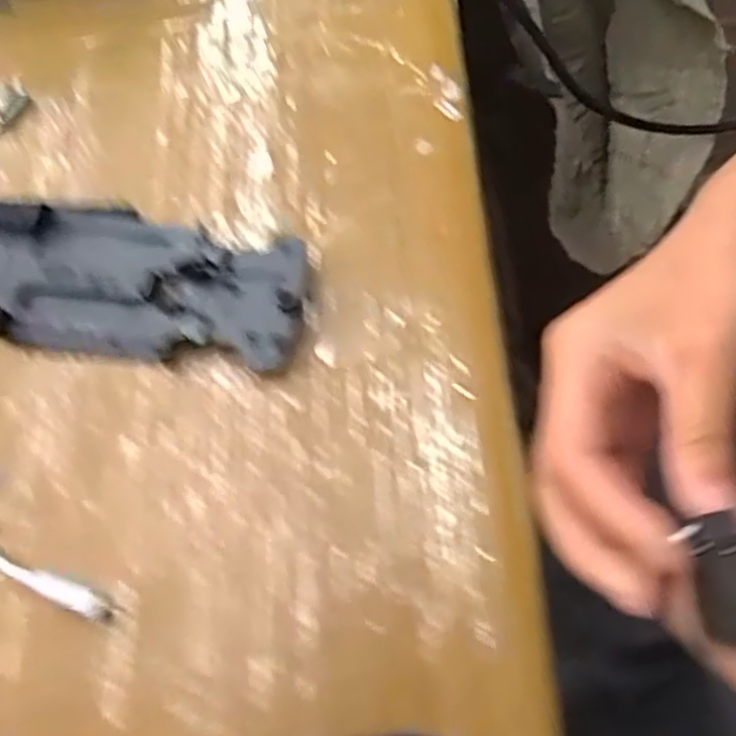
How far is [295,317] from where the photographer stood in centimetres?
24.9

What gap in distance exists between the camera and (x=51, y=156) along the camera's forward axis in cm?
29.6

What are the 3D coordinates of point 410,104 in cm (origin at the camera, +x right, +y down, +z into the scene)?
(1.8, -10.0, 28.8)

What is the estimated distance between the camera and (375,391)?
24.5 centimetres

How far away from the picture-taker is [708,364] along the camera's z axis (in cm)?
20.7

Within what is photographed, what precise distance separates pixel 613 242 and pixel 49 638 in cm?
45.2

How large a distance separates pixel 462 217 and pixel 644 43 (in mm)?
403

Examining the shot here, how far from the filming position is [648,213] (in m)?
0.52

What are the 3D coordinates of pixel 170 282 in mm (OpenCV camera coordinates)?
(-61, -28, 262)

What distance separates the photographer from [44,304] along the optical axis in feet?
0.87

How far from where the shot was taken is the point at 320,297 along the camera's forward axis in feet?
0.82

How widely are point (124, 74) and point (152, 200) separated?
6.1 centimetres

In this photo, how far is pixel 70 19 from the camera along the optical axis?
0.33 m

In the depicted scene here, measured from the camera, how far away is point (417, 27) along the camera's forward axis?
30.3cm

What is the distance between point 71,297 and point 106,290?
0.01 meters

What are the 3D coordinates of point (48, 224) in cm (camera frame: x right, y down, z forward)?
(-10.2, -4.8, 27.6)
